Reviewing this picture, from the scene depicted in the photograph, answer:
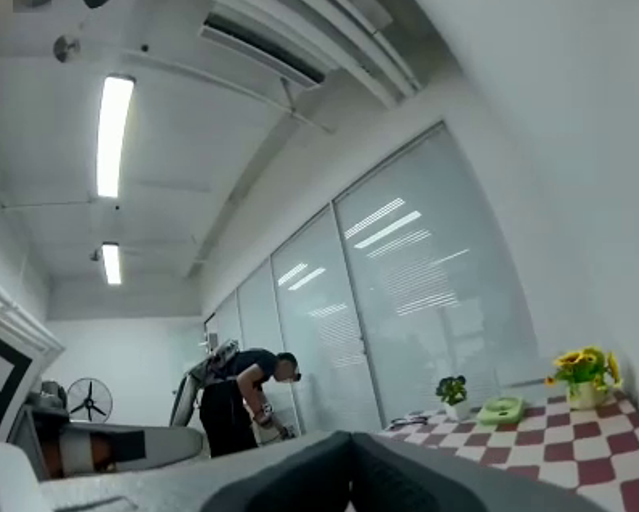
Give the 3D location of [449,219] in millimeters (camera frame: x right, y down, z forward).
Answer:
(754, -240, 1337)

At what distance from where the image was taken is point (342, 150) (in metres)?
2.144

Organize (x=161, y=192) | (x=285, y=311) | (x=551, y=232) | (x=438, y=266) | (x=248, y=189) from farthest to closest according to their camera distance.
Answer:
(x=248, y=189), (x=161, y=192), (x=285, y=311), (x=438, y=266), (x=551, y=232)

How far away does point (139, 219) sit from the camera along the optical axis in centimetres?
320.4

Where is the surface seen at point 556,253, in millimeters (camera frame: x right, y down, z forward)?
(1090, -76, 851)

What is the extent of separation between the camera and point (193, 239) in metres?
3.993

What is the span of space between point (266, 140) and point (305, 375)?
2.620m

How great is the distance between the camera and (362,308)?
172.4 cm

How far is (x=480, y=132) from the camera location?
124.1 centimetres

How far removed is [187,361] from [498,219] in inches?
200.40

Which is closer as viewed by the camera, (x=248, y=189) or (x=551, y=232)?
(x=551, y=232)

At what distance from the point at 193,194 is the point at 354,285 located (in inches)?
101.88

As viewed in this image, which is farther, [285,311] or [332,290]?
[285,311]

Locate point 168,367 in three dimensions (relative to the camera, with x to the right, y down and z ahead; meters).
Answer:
(-2.859, 1.898, 3.870)

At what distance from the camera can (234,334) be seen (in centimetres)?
347.6

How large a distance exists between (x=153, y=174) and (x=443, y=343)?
3384mm

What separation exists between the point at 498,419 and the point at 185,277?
5.551 metres

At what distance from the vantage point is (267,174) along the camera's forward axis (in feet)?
10.244

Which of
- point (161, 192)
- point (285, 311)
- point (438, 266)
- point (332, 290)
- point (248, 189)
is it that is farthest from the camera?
point (248, 189)

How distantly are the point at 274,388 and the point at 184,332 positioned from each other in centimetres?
285.2

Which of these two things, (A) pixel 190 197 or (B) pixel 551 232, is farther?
(A) pixel 190 197

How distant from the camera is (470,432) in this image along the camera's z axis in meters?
0.488

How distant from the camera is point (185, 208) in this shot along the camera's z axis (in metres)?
3.359
